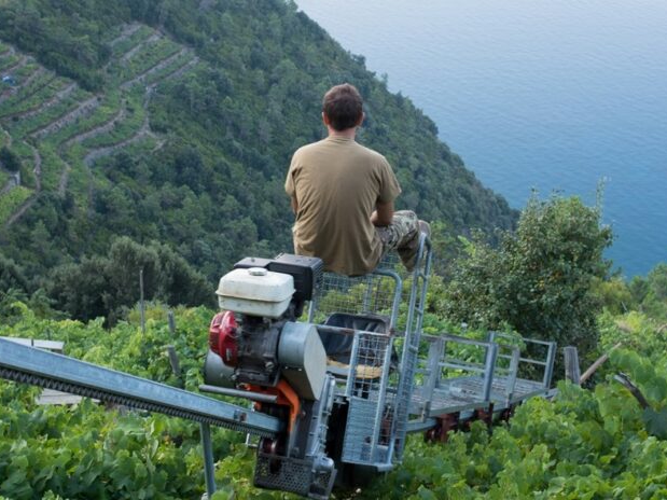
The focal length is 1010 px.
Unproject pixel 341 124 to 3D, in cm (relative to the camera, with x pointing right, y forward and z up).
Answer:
(4, 586, 73)

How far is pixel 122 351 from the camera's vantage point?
1237cm

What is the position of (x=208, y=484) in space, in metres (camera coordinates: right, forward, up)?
(-0.62, 5.05, -1.16)

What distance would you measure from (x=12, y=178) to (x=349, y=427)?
2363 inches

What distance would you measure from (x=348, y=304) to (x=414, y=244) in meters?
0.85

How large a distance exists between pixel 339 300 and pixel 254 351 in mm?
2371

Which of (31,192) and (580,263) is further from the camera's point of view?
(31,192)

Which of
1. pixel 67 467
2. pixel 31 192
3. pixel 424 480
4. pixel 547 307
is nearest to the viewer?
pixel 67 467

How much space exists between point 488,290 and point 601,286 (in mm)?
20687

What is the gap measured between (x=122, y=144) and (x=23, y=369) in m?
71.8

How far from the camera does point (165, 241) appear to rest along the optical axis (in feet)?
205

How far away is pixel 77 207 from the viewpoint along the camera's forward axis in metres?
62.5

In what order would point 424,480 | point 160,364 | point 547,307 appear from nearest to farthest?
1. point 424,480
2. point 160,364
3. point 547,307

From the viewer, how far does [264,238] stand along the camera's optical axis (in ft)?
224

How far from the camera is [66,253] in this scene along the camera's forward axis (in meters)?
59.1

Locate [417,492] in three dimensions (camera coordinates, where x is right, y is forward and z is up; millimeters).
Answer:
(501, 6034, -1448)

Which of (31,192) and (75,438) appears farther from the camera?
(31,192)

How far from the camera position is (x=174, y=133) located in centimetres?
7733

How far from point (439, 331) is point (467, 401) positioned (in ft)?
20.5

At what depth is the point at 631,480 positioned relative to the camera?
5.62 m

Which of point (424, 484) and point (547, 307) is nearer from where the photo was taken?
point (424, 484)

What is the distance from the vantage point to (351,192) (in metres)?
5.79

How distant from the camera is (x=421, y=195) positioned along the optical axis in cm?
7513
